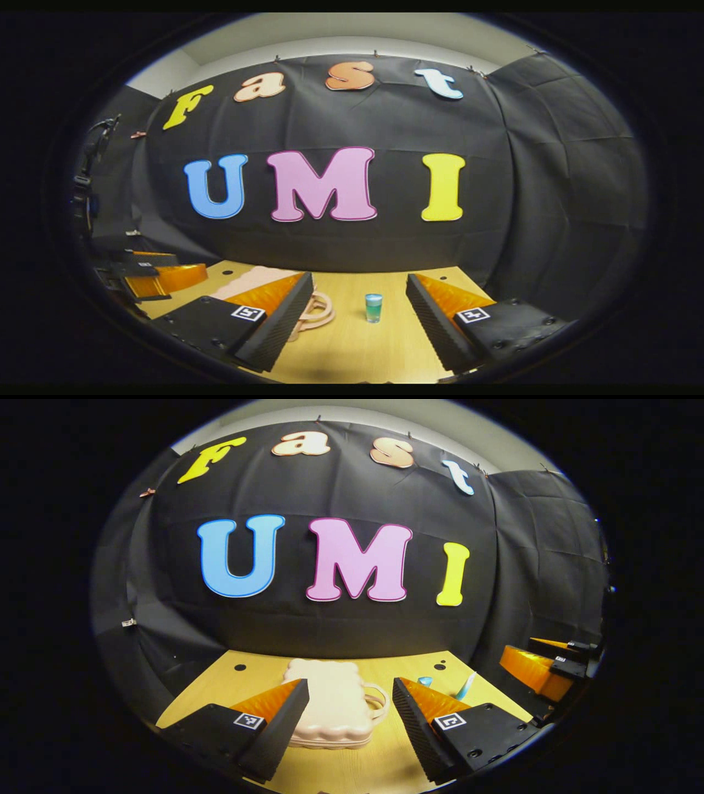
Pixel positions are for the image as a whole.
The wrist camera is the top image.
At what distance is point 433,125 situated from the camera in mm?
664

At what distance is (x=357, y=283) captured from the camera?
2.165 feet

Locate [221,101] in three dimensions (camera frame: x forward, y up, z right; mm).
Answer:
(592, 469, -555)

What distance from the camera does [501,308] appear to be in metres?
0.060

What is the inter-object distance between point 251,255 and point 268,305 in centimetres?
73.6

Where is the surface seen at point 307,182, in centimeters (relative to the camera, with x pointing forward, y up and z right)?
(63.7, 5.8, -15.0)

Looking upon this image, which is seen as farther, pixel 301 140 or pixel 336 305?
pixel 301 140

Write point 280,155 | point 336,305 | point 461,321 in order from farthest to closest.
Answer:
point 280,155 > point 336,305 > point 461,321

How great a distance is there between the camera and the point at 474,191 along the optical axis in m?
0.655

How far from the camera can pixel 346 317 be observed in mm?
449

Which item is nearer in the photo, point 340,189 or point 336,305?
point 336,305

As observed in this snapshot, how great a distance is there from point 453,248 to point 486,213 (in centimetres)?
21.5

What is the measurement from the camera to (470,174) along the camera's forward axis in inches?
25.80

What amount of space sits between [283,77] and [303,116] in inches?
12.17

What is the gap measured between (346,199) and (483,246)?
62.2cm

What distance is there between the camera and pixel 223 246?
0.681m

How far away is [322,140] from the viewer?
0.648 metres

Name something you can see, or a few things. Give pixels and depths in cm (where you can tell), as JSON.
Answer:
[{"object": "small teal bottle", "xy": [374, 307], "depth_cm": 37.7}, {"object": "suitcase", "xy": [254, 277]}]
